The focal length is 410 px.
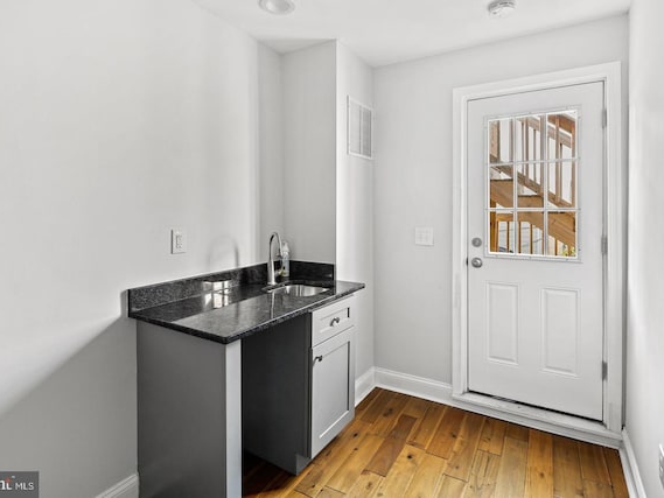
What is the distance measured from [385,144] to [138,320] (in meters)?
2.00

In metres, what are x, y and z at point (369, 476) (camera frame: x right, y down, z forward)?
(0.18, 1.12, 2.02)

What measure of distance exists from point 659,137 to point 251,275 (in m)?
2.04

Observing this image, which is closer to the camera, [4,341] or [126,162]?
[4,341]

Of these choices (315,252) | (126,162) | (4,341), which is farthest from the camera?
(315,252)

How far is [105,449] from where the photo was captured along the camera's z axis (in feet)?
5.73

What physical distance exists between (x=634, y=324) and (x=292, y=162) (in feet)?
6.88

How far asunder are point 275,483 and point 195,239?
127 centimetres

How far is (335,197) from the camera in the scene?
255cm

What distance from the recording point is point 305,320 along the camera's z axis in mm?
1954

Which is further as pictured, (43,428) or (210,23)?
(210,23)

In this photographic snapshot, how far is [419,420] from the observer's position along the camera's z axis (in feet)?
8.45

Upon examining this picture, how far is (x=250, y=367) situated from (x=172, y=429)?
517 millimetres

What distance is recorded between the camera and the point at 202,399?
1.61 meters

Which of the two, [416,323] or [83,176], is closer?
[83,176]

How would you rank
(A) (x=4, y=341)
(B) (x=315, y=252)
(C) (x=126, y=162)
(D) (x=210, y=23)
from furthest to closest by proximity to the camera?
(B) (x=315, y=252) > (D) (x=210, y=23) > (C) (x=126, y=162) > (A) (x=4, y=341)

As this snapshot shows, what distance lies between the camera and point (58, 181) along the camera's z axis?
5.07ft

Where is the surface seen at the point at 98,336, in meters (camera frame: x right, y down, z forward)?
(-0.97, 0.36, 1.70)

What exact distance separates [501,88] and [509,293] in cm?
128

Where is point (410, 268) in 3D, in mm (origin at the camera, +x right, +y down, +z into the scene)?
(555, 141, 2925)

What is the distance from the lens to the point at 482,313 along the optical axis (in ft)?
8.83

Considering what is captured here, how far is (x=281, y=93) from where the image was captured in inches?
108

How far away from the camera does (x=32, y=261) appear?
4.86 feet
